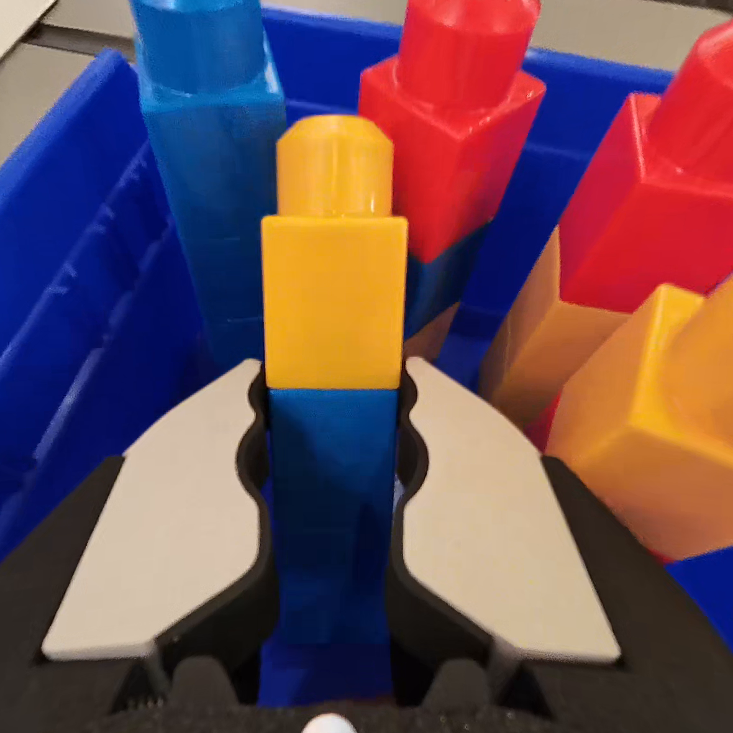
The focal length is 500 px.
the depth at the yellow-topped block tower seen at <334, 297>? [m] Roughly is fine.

Looks like 0.11 m.

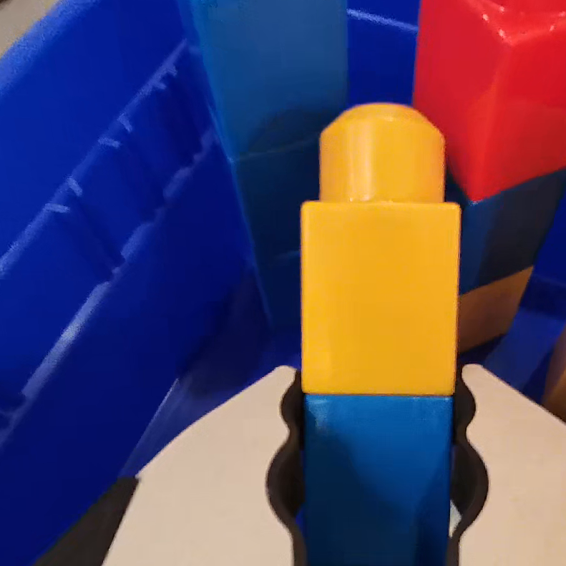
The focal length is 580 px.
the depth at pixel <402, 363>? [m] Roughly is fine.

Looks like 0.11 m.

